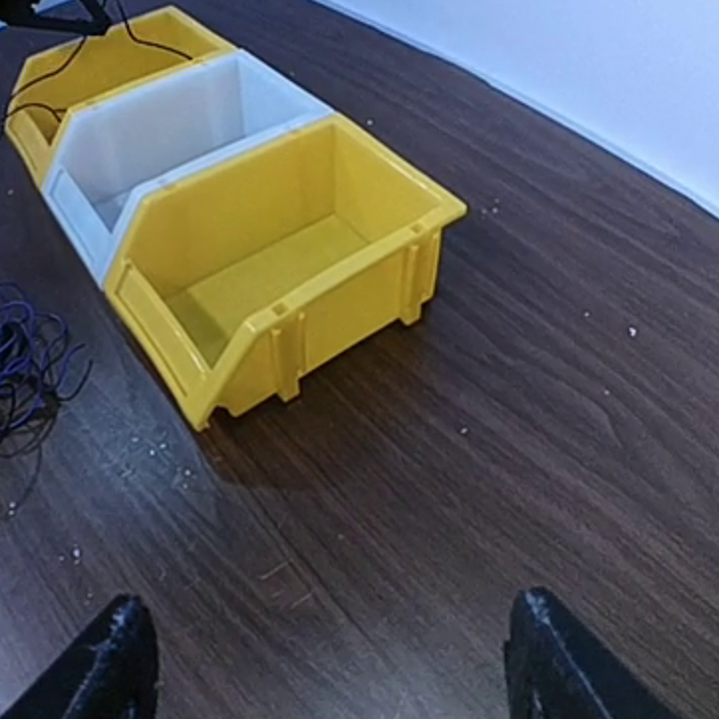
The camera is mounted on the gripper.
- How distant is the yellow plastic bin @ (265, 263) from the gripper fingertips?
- 357 mm
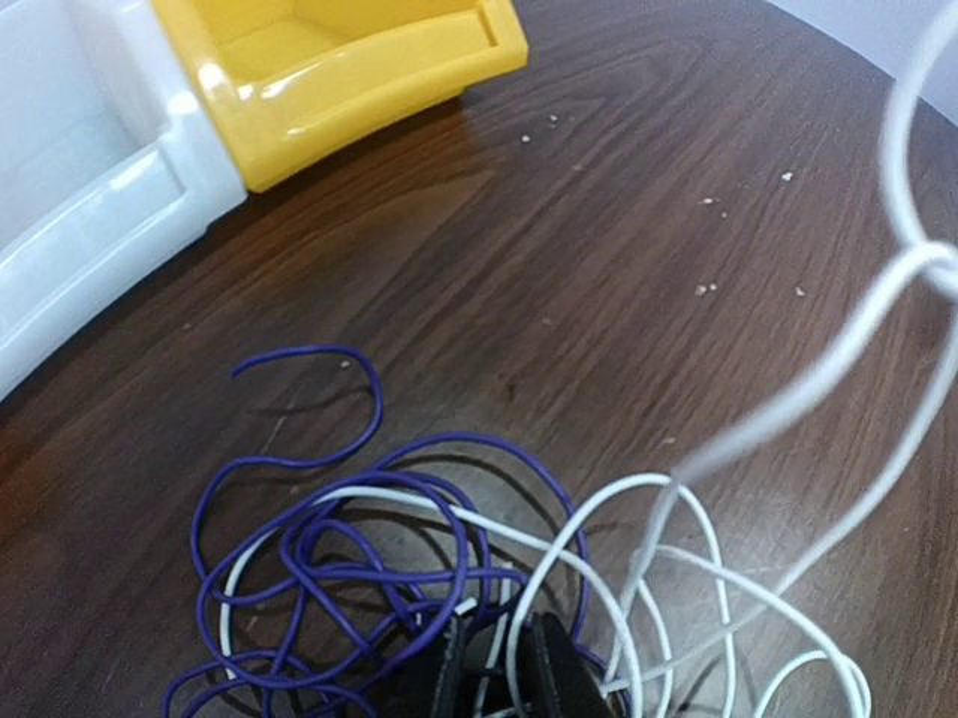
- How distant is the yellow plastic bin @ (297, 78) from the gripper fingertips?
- 153 mm
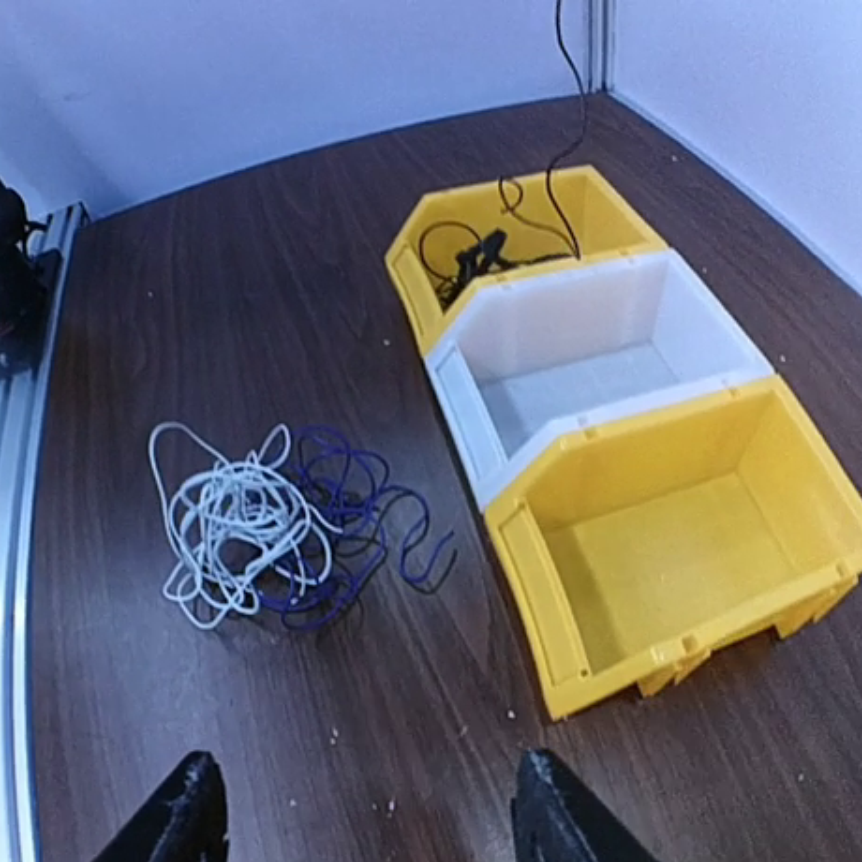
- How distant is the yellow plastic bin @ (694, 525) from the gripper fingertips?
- 313 mm
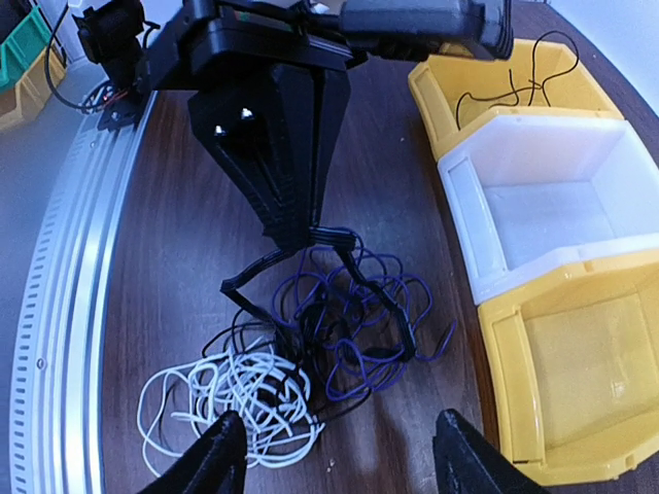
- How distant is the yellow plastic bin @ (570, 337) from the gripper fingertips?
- 218 mm
